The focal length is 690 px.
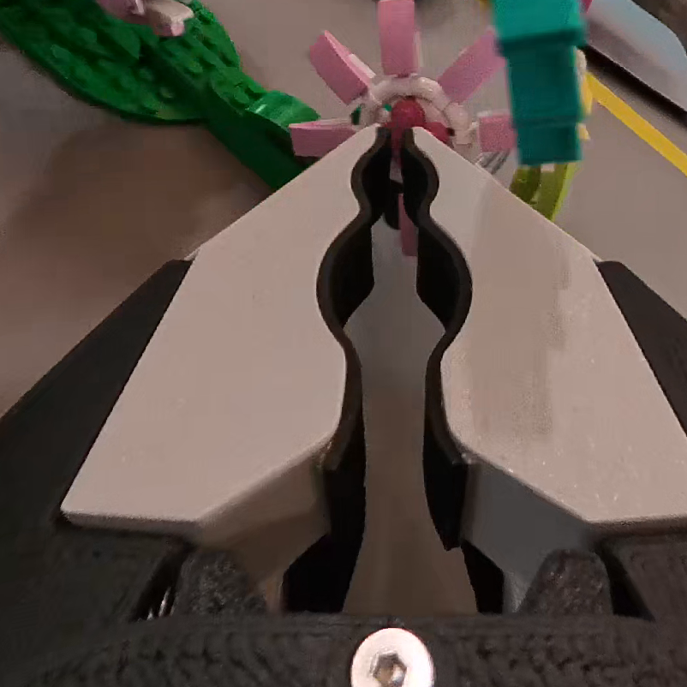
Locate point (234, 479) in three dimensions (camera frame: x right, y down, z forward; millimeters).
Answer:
(-10, 12, 73)

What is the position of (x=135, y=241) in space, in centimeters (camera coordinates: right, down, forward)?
(-5.1, -2.7, 17.4)

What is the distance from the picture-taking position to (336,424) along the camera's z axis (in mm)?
77

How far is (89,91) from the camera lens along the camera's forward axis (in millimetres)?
178

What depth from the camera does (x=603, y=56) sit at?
39.4 cm

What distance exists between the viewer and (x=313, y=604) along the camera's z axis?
0.161 metres

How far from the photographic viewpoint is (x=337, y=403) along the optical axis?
79 millimetres

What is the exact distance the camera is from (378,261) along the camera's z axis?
0.215 meters

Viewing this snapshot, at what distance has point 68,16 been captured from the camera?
177 mm

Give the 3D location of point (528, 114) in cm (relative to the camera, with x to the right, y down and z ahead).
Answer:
(2.5, -3.1, 8.6)

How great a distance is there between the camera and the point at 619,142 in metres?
0.349

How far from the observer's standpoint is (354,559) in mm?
170
